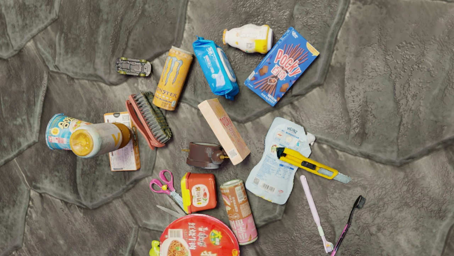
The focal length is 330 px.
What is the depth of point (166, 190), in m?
0.833
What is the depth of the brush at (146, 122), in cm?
80.8
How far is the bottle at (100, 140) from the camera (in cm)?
73.6
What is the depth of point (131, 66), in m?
0.795
